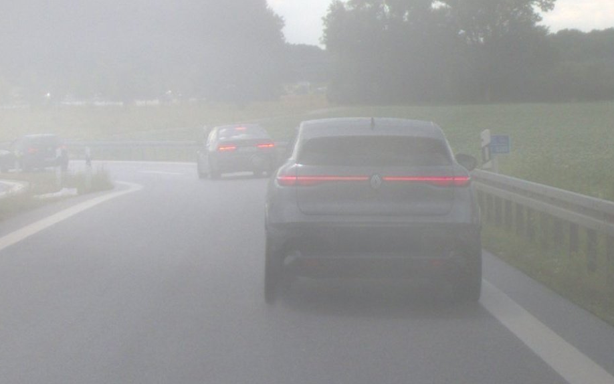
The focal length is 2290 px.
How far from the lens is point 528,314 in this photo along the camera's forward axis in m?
17.5

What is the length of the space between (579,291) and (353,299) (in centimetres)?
324

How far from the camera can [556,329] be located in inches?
660

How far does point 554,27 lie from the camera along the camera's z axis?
39810 mm

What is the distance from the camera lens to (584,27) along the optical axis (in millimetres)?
39578

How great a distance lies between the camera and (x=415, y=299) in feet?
56.8

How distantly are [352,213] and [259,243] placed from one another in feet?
2.43

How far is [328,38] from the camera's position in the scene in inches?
683

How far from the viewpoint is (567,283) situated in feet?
69.0

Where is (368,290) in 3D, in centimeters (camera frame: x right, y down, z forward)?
(46, 74, 1735)

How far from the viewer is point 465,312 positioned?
56.8 ft

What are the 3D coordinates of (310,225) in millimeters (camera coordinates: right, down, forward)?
(30, 254, 17379)

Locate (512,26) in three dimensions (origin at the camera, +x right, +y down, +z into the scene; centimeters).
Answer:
(357, -286, 3976)

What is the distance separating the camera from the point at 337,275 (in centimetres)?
1731
